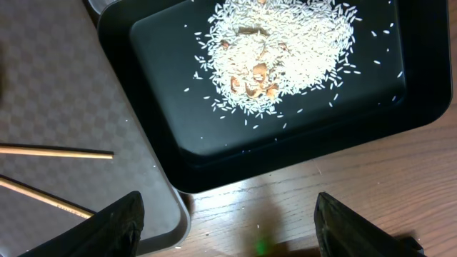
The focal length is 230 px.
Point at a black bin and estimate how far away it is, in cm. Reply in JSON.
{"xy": [178, 160], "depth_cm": 26.6}
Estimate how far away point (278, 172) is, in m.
0.278
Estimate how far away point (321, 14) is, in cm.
21.7
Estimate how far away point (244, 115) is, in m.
0.252
